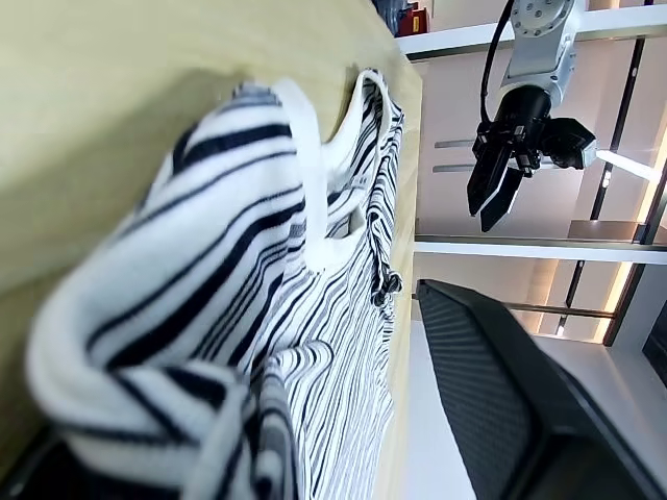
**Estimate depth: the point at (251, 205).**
approximately 8.5cm

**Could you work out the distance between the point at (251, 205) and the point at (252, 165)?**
approximately 1.1cm

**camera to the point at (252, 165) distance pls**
approximately 8.3cm

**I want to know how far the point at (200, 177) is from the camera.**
approximately 7.0cm

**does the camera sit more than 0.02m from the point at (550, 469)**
yes

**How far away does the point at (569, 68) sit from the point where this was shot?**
approximately 32.8cm

